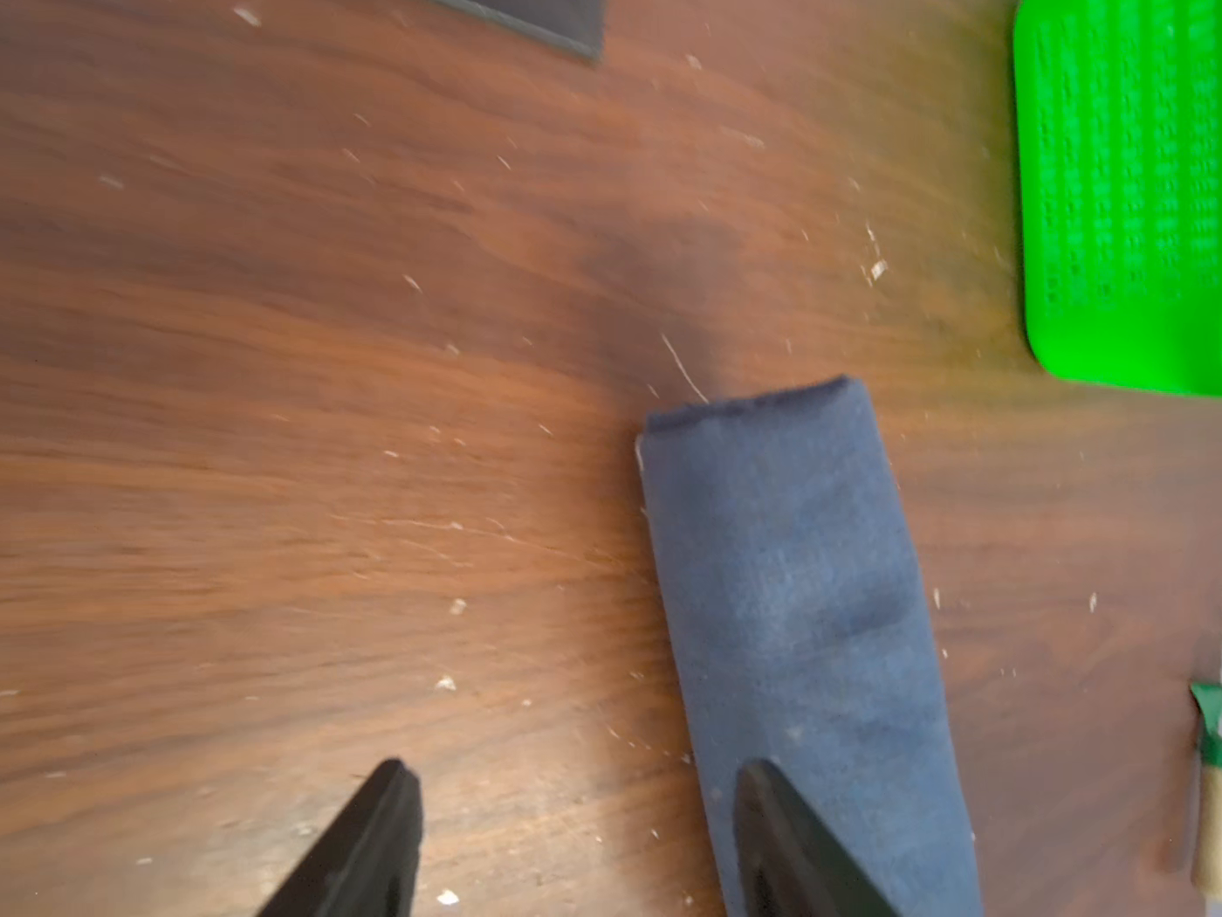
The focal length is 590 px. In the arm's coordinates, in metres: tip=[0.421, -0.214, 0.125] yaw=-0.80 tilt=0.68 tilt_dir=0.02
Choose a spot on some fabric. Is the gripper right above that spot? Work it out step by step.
Fabric: pixel (787, 561)
Going straight down, the gripper lands at: (414, 590)
Offset right in the picture ≈ 0.088 m
Offset up in the picture ≈ 0.011 m
Picture right, in the arm's axes = (cos(yaw), sin(yaw)) = (cos(-0.80), sin(-0.80)) = (0.697, -0.717)
Picture up, in the arm's axes = (-sin(yaw), cos(yaw)) = (0.717, 0.697)
Move = offset right · picture right + offset up · picture up = 0.088 · (0.697, -0.717) + 0.011 · (0.717, 0.697) = (0.069, -0.055) m
New position = tip + move = (0.421, -0.214) + (0.069, -0.055) = (0.490, -0.269) m
Distance to move = √(0.069² + (-0.055)²) = 0.088 m
Lined up (within 0.02 m)? 0.088 ≥ 0.02, so no
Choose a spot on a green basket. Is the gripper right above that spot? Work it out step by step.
Green basket: pixel (1206, 41)
Going straight down, the gripper lands at: (414, 590)
Offset right in the picture ≈ 0.309 m
Offset up in the picture ≈ 0.198 m
Picture right, in the arm's axes = (cos(yaw), sin(yaw)) = (cos(-0.80), sin(-0.80)) = (0.697, -0.717)
Picture up, in the arm's axes = (-sin(yaw), cos(yaw)) = (0.717, 0.697)
Move = offset right · picture right + offset up · picture up = 0.309 · (0.697, -0.717) + 0.198 · (0.717, 0.697) = (0.357, -0.084) m
New position = tip + move = (0.421, -0.214) + (0.357, -0.084) = (0.778, -0.298) m
Distance to move = √(0.357² + (-0.084)²) = 0.367 m
Lined up (within 0.02 m)? 0.367 ≥ 0.02, so no
